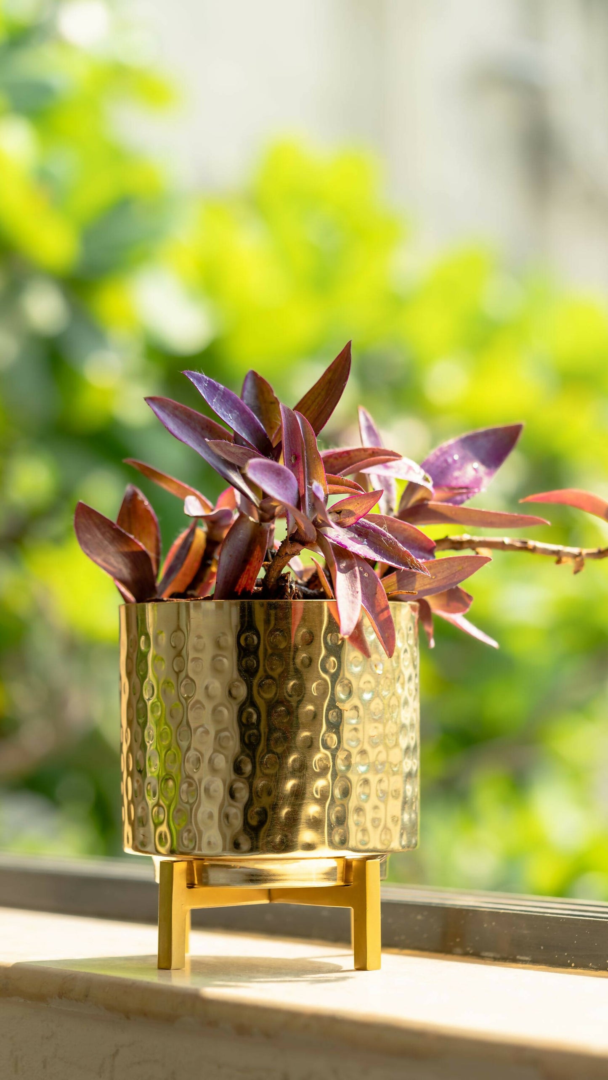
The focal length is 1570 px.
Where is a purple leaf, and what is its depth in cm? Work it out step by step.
Location: (467, 516)
Edges: (399, 511), (549, 523)
Size in the image = √((549 − 399)² + (523 − 511)²) = 150 px
True size ≈ 7.3 cm
Depth = focal length × true size ÷ size in the image = 1570 × 7.3 ÷ 150 = 76.4 cm
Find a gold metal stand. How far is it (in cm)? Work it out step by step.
Location: (317, 891)
Edges: (159, 902), (379, 902)
Size in the image = 379 − 159 = 220 px
True size ≈ 10.4 cm
Depth = focal length × true size ÷ size in the image = 1570 × 10.4 ÷ 220 = 74.2 cm
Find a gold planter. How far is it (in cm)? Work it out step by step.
Location: (266, 743)
Edges: (120, 665), (415, 821)
Size in the image = √((415 − 120)² + (821 − 665)²) = 334 px
True size ≈ 15.2 cm
Depth = focal length × true size ÷ size in the image = 1570 × 15.2 ÷ 334 = 71.4 cm
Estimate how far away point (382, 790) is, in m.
0.725
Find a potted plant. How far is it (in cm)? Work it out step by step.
Location: (283, 647)
Edges: (179, 962), (348, 345)
Size in the image = √((348 − 179)² + (962 − 345)²) = 640 px
True size ≈ 29.4 cm
Depth = focal length × true size ÷ size in the image = 1570 × 29.4 ÷ 640 = 72.1 cm
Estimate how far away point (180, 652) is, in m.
0.722
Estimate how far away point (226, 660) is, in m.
0.712
